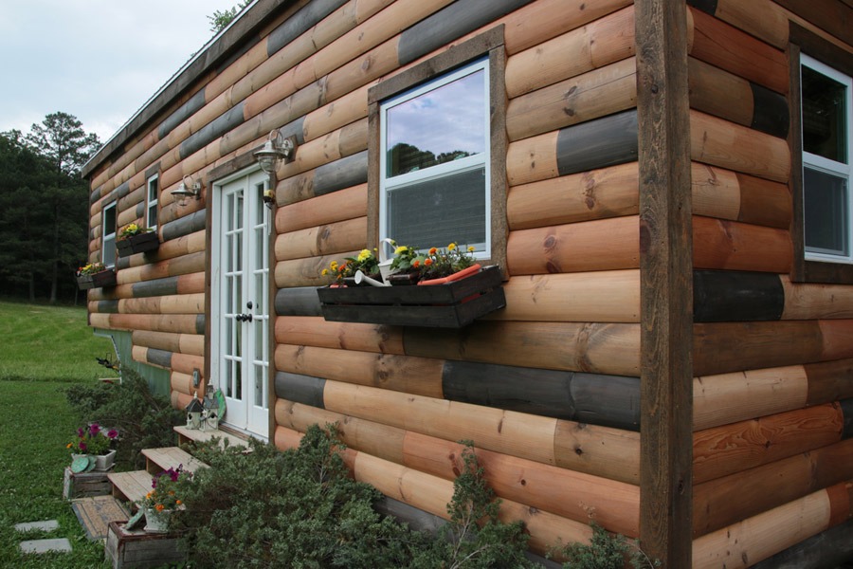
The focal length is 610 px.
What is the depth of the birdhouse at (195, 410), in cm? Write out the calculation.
Edge pixels: (195, 391), (194, 429)
Actual size: about 35.9 cm
Size in pixels = sqrt((195 - 194)^2 + (429 - 391)^2) = 38 px
Depth = focal length * actual size / size in pixels = 610 * 35.9 / 38 = 576.3 cm
